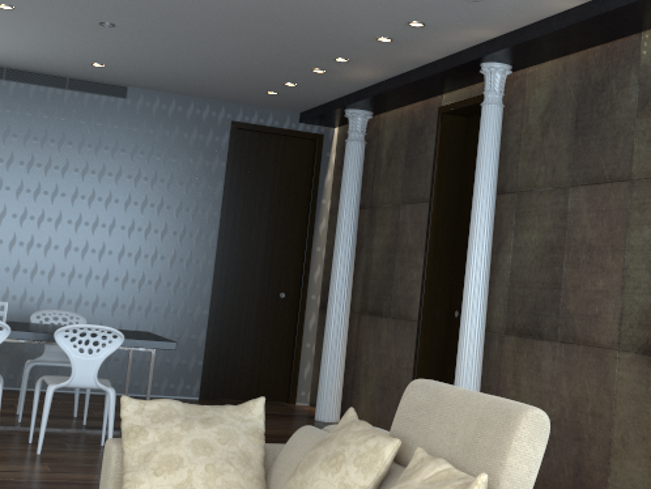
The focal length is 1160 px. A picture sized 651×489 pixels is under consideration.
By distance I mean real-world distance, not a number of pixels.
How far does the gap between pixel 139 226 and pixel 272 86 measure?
2056mm

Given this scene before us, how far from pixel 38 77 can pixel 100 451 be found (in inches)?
186

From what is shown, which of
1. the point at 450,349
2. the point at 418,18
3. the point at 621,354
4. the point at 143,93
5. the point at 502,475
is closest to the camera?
the point at 502,475

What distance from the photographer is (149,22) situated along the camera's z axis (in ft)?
28.1

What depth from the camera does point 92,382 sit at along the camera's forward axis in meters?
7.72

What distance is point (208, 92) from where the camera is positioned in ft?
37.5

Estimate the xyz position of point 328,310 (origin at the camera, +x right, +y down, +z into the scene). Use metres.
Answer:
(0.04, 0.61, 10.85)

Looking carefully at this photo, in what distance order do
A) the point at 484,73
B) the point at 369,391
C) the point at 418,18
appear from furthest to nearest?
the point at 369,391, the point at 484,73, the point at 418,18

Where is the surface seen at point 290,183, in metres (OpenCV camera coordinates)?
(-0.36, -0.64, 12.21)

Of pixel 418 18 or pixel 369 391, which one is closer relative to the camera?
pixel 418 18

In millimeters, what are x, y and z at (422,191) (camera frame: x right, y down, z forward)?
(828, -450, 9830)

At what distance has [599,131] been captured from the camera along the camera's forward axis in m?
7.13

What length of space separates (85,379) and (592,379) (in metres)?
3.23

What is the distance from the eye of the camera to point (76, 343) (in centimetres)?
767

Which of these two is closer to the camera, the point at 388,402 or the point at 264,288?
the point at 388,402

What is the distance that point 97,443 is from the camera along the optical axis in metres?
8.26

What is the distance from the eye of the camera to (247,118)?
1198 centimetres

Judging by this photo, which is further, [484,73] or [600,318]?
[484,73]

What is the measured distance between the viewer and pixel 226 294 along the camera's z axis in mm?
12004

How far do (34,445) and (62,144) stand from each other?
418cm

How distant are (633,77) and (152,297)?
6213 mm

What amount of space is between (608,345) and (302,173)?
5937 mm

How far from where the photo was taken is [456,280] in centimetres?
954
